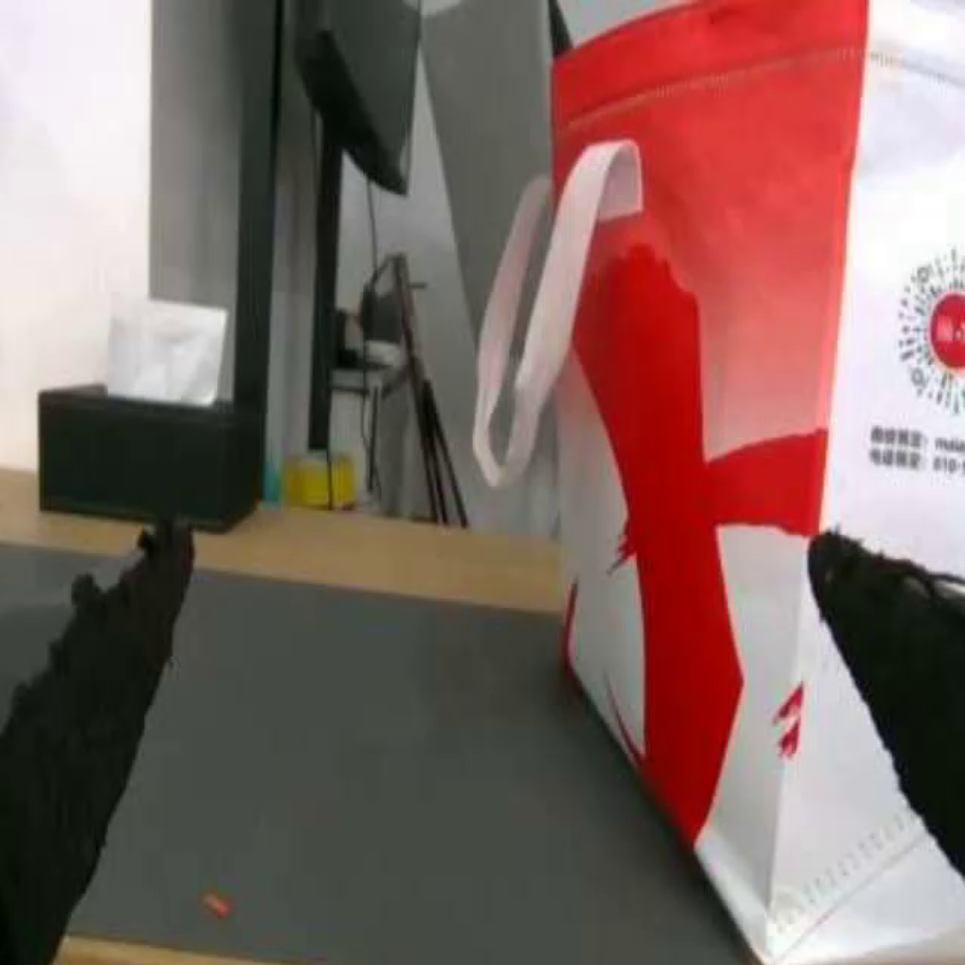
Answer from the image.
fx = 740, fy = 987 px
How much length does the black tissue box at (119,458) have (cm)?
22.9 cm.

Looking at this photo, what's the depth of the bag at (854,278) (cm)?
26.4 cm.

what's the real distance the black tissue box at (119,458) to the bag at (854,278)
Report lengths in cm.
68.8 cm.

